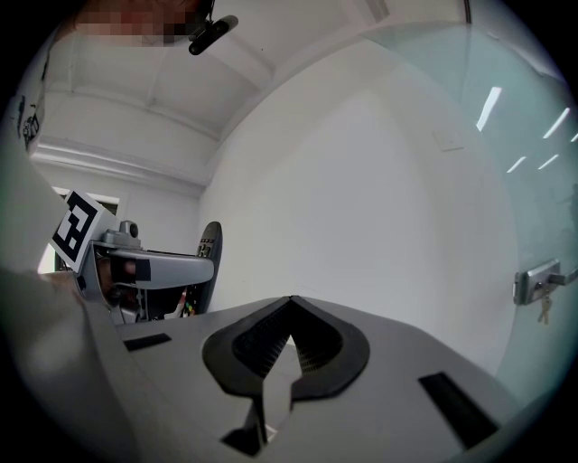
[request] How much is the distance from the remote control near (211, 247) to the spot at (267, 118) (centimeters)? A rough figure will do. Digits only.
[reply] 107
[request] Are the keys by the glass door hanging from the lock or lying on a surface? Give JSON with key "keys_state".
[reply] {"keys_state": "hanging from the lock"}
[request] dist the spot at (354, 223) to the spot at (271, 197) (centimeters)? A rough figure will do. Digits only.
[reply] 43
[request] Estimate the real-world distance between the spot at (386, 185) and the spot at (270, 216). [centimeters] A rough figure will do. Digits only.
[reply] 51
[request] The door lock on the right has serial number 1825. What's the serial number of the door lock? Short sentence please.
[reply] The door lock's serial number is 1825.
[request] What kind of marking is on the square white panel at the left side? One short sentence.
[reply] It has a blocky black-and-white fiducial marker pattern.
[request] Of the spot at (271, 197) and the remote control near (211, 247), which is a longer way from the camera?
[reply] spot at (271, 197)
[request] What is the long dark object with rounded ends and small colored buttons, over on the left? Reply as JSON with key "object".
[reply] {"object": "remote control"}
